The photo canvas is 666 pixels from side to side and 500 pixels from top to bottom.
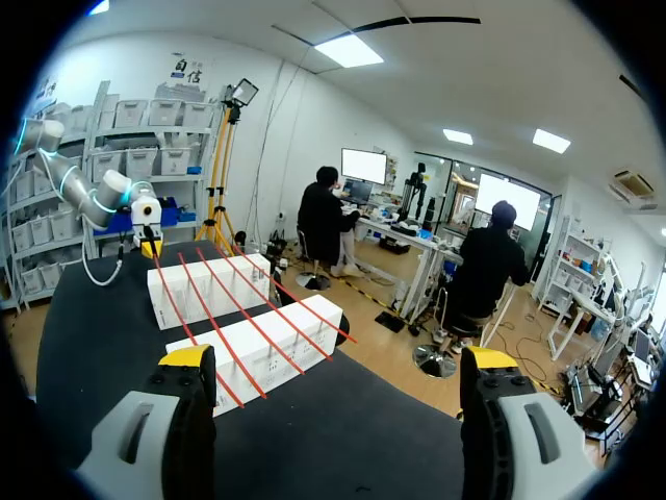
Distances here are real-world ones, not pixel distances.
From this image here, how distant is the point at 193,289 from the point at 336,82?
3.643m

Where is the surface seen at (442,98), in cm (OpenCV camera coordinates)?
(148.9, -223.7, 228.0)

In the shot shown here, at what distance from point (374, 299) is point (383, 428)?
6.439ft

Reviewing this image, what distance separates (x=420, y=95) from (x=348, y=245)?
2.515 metres

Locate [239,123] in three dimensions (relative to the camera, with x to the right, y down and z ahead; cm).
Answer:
(-114.7, -152.7, 202.7)

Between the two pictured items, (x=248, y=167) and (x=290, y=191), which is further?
(x=290, y=191)

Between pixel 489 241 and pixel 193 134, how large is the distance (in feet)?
7.330

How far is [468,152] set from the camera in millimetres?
4236

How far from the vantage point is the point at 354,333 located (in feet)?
5.370

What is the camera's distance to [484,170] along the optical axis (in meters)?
4.255

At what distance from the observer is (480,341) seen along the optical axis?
165.7 cm

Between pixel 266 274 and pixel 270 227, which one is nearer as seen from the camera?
pixel 266 274

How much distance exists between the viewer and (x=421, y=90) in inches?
89.01

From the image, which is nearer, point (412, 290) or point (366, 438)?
point (366, 438)

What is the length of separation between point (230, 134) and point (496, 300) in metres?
2.581

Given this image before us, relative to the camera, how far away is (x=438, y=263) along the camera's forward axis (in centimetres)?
203.6

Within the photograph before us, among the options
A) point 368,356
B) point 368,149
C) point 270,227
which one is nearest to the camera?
point 368,356

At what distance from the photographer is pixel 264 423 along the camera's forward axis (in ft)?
0.755

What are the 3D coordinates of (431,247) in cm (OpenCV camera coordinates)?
(72.4, -6.0, 160.9)

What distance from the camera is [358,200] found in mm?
2480

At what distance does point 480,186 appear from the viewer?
1.618 m

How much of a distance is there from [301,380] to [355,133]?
400.5 cm

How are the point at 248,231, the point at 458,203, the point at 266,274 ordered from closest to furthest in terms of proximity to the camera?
the point at 266,274 → the point at 248,231 → the point at 458,203
